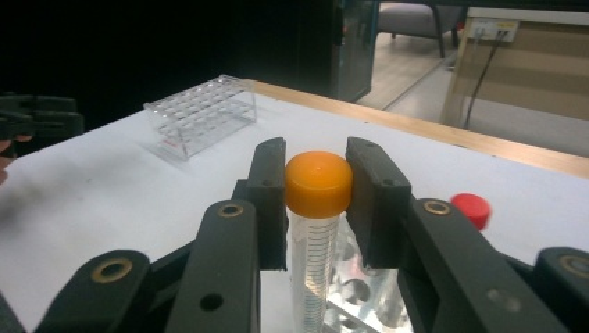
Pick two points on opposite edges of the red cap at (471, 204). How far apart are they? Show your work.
True size ≈ 1.9 cm
Endpoints: (460, 193), (486, 219)
Apparent size = √((486 − 460)² + (219 − 193)²) = 37 px
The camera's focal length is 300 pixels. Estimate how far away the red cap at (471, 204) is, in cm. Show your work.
Depth = focal length × true size / apparent size = 300 × 1.9 / 37 = 15.4 cm
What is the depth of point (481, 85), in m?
1.395
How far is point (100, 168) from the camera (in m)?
0.442
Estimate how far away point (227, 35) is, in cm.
145.1
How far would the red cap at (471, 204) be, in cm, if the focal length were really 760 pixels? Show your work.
Depth = focal length × true size / apparent size = 760 × 1.9 / 37 = 39.0 cm
